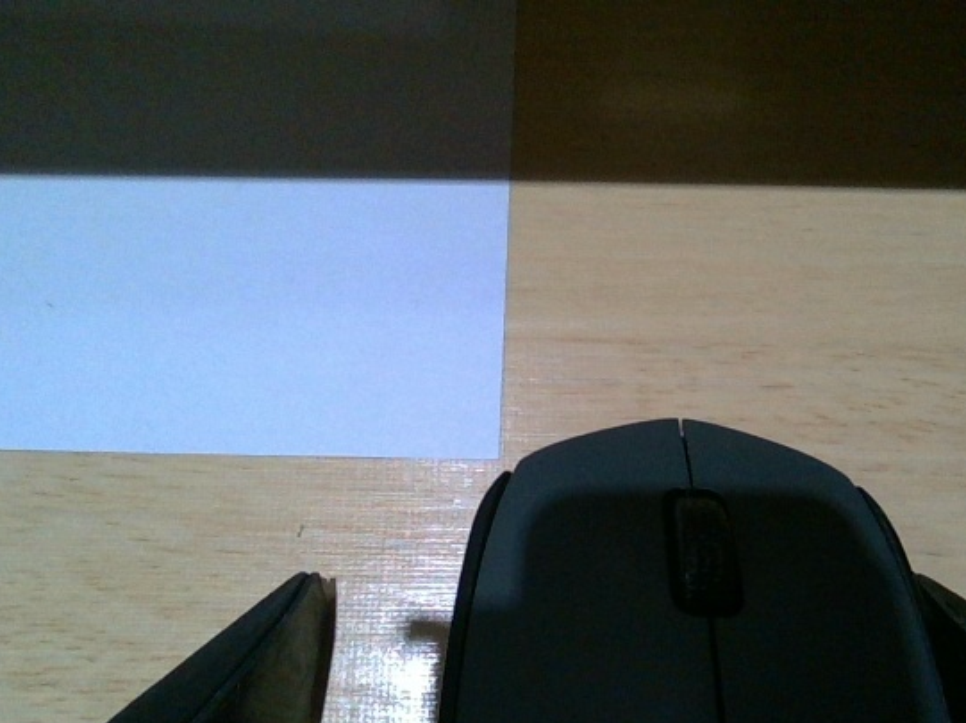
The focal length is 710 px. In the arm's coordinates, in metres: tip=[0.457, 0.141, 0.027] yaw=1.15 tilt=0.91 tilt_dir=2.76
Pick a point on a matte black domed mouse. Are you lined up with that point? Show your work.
Matte black domed mouse: at (695, 697)
Where the gripper would land if lowered straight down: (592, 596)
Gap right in the image ≈ 0.011 m
Gap up in the image ≈ -0.014 m
Image right, in the arm's axes = (cos(yaw), sin(yaw)) = (cos(1.15), sin(1.15)) = (0.408, 0.913)
Image up, in the arm's axes = (-sin(yaw), cos(yaw)) = (-0.913, 0.408)
Move = gap right × image right + gap up × image up = 0.011 × (0.408, 0.913) + (-0.014) × (-0.913, 0.408) = (0.017, 0.004) m
Target = tip + move = (0.457, 0.141) + (0.017, 0.004) = (0.474, 0.145) m
Length of the move = √(0.017² + 0.004²) = 0.017 m
Lined up (within 0.02 m)? 0.017 < 0.02, so yes
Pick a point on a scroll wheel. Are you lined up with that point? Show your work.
Scroll wheel: at (702, 554)
Where the gripper would land if lowered straight down: (592, 596)
Gap right in the image ≈ 0.013 m
Gap up in the image ≈ 0.003 m
Image right, in the arm's axes = (cos(yaw), sin(yaw)) = (cos(1.15), sin(1.15)) = (0.408, 0.913)
Image up, in the arm's axes = (-sin(yaw), cos(yaw)) = (-0.913, 0.408)
Move = gap right × image right + gap up × image up = 0.013 × (0.408, 0.913) + 0.003 × (-0.913, 0.408) = (0.003, 0.013) m
Target = tip + move = (0.457, 0.141) + (0.003, 0.013) = (0.460, 0.154) m
Length of the move = √(0.003² + 0.013²) = 0.013 m
Lined up (within 0.02 m)? 0.013 < 0.02, so yes
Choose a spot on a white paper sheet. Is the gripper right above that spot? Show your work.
White paper sheet: at (233, 315)
Where the gripper would land if lowered straight down: (592, 596)
Gap right in the image ≈ -0.061 m
Gap up in the image ≈ 0.048 m
Image right, in the arm's axes = (cos(yaw), sin(yaw)) = (cos(1.15), sin(1.15)) = (0.408, 0.913)
Image up, in the arm's axes = (-sin(yaw), cos(yaw)) = (-0.913, 0.408)
Move = gap right × image right + gap up × image up = -0.061 × (0.408, 0.913) + 0.048 × (-0.913, 0.408) = (-0.069, -0.036) m
Target = tip + move = (0.457, 0.141) + (-0.069, -0.036) = (0.388, 0.105) m
Length of the move = √((-0.069)² + (-0.036)²) = 0.078 m
Lined up (within 0.02 m)? 0.078 ≥ 0.02, so no
